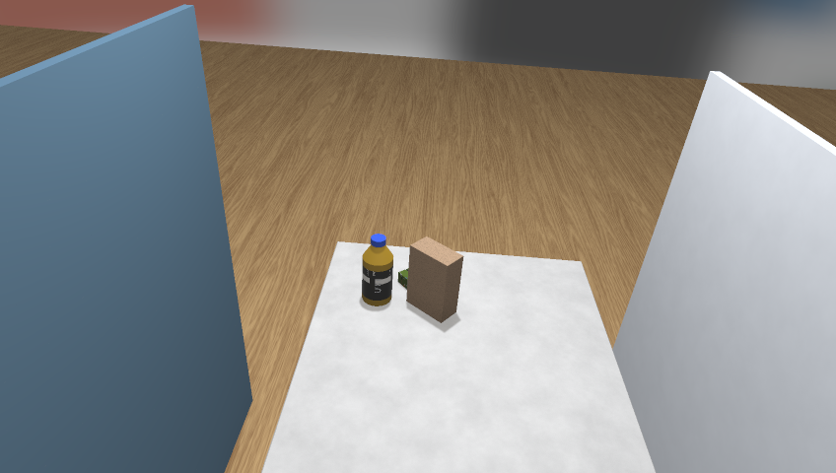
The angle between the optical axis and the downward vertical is 58 deg.
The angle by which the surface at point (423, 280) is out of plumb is 0 deg.
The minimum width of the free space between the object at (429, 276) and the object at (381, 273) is 3.2 centimetres.
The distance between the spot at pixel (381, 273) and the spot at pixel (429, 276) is 9.8 centimetres.
